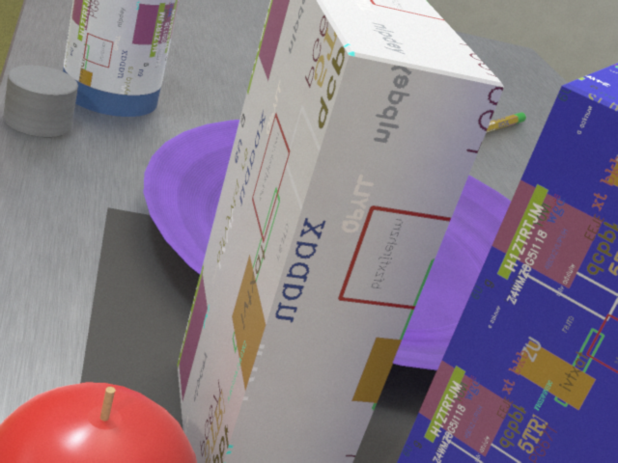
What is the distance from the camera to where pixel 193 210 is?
456mm

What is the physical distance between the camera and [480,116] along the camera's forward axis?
0.729ft

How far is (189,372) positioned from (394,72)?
6.69 inches

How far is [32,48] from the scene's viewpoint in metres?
0.612

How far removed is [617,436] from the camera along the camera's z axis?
0.206m

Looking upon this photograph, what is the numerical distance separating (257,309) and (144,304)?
15.4 cm

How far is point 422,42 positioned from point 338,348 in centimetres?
8.7

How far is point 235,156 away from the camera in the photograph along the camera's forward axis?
31.4 centimetres

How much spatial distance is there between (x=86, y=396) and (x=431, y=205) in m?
0.111

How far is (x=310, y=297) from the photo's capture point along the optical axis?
24.2cm

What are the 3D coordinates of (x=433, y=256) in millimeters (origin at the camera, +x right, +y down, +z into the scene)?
(33, 7, 242)

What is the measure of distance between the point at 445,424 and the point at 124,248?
0.782ft

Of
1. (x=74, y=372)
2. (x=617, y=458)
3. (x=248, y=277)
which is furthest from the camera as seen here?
(x=74, y=372)

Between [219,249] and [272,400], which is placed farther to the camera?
[219,249]

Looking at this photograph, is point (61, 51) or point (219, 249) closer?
point (219, 249)

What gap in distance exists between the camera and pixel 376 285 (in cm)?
24.4

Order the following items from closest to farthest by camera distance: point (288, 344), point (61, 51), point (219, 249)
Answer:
1. point (288, 344)
2. point (219, 249)
3. point (61, 51)

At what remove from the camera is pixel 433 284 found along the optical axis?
1.558 feet

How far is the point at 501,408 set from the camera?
0.222 meters

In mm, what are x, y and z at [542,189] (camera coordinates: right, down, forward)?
(52, -9, 201)

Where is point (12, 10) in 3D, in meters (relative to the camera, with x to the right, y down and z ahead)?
(-0.816, -0.609, 2.474)

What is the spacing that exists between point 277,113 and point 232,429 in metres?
0.094
